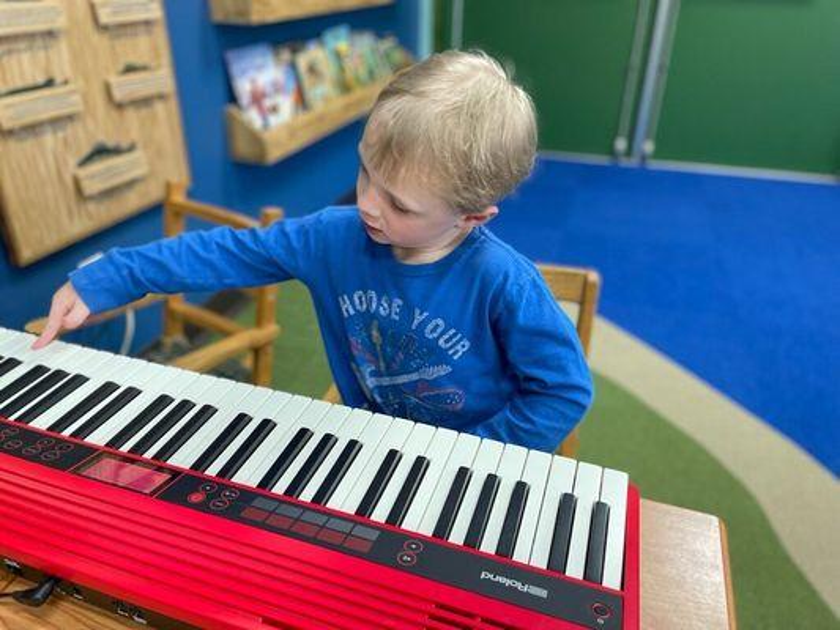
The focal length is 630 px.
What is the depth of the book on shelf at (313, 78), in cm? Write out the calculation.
Opposite edges: (306, 42), (324, 104)
Physical size ~ 34.4 cm
Size in the image = sqrt((324 - 306)**2 + (104 - 42)**2) = 65 px
Depth = focal length * physical size / size in the image = 630 * 34.4 / 65 = 333.4 cm
